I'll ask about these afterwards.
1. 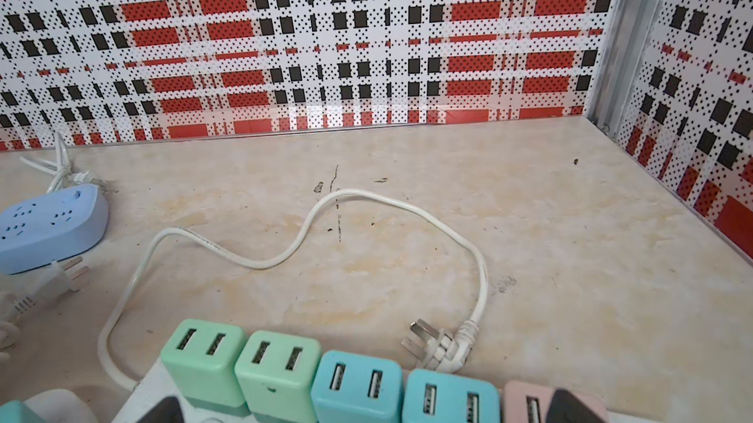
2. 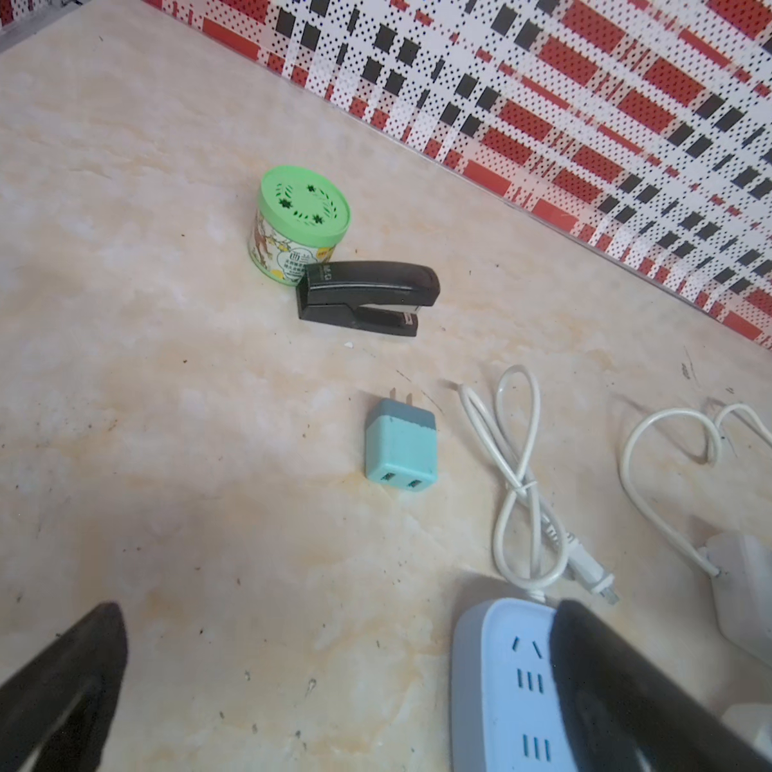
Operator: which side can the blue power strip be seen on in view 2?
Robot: Right.
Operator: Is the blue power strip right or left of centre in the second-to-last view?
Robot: Left.
